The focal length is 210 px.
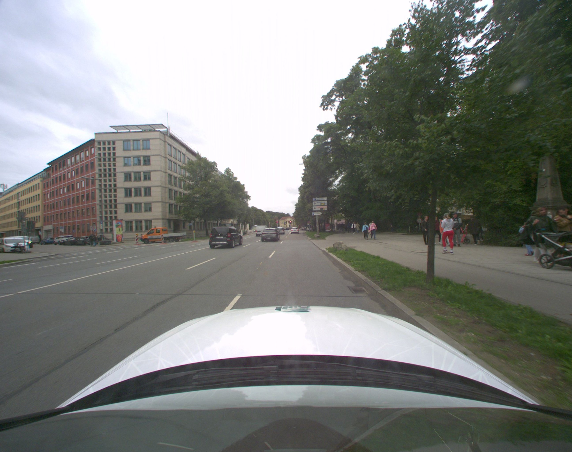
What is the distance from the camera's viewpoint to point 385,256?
9.47 metres

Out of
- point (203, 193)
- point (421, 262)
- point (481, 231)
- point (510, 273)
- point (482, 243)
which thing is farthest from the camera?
point (203, 193)

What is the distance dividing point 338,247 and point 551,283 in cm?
764

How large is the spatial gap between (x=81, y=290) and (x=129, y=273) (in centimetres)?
205

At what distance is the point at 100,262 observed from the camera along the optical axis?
11.4m

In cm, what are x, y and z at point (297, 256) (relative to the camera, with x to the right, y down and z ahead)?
(40, 164, 1129)

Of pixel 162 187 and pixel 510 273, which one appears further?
pixel 162 187

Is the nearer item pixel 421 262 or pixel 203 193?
pixel 421 262

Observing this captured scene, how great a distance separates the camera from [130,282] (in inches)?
237

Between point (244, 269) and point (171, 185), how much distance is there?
4470 cm

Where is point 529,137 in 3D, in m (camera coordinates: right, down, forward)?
(3.97, -1.43, 3.55)

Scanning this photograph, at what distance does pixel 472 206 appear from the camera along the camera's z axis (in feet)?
43.8

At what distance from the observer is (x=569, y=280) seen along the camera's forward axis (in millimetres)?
4569

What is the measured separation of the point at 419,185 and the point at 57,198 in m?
77.3

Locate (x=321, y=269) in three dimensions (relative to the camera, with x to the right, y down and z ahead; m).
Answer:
(1.09, 1.54, 7.51)

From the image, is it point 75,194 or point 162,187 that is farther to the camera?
point 75,194

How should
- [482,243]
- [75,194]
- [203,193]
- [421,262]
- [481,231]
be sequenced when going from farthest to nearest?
[75,194] → [203,193] → [482,243] → [481,231] → [421,262]

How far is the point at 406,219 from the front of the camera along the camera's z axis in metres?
26.4

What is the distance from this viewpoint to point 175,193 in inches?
1824

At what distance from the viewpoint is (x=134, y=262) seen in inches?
404

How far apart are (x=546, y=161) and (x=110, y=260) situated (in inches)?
866

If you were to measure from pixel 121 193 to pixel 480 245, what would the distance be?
52837mm

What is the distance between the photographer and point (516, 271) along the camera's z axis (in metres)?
5.44
